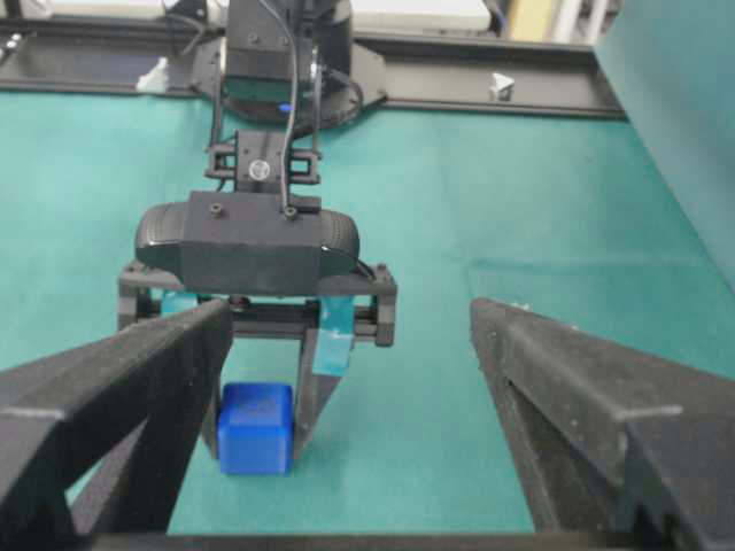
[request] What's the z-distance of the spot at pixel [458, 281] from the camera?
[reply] That's 22.4in.
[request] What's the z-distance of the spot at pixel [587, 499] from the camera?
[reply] That's 4.7in.
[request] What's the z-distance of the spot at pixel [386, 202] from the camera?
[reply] That's 25.0in.
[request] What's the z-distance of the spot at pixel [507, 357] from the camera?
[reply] That's 5.3in.
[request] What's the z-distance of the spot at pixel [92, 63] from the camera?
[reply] That's 29.7in.
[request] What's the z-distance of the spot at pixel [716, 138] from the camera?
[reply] That's 24.7in.
